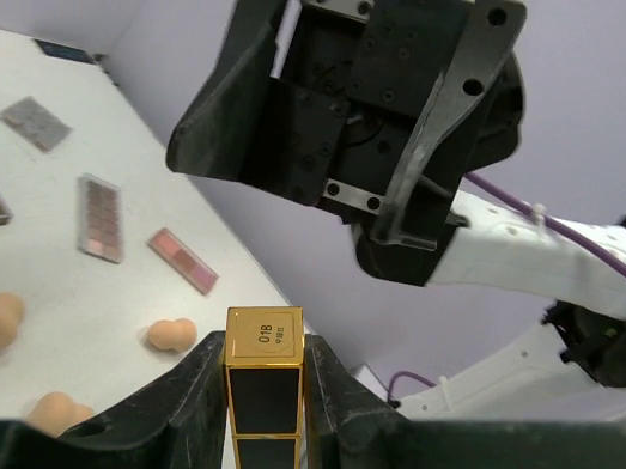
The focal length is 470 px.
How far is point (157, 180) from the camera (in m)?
0.740
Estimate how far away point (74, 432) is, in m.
0.072
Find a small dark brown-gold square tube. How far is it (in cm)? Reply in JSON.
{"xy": [265, 335], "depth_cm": 13.4}
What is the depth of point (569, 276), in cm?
35.5
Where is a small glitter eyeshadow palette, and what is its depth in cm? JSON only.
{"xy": [99, 239], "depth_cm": 56.5}
